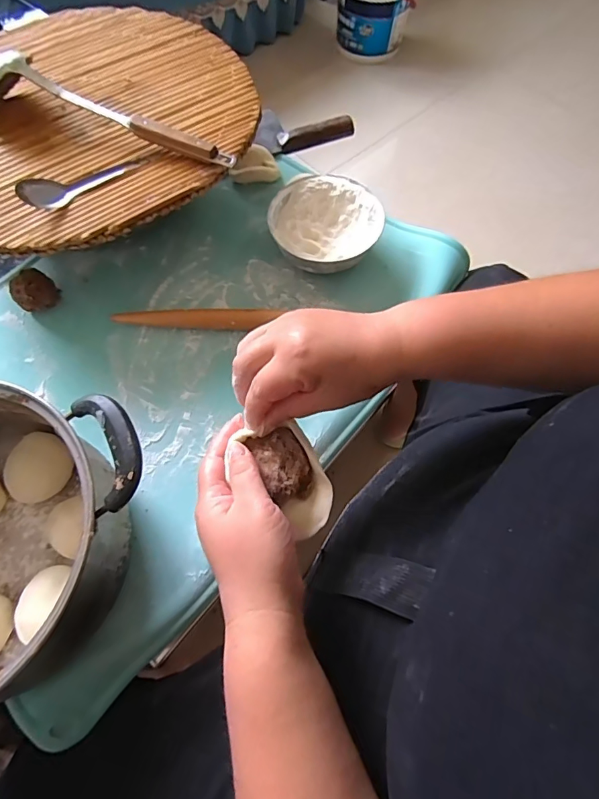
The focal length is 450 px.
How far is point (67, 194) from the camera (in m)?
0.477
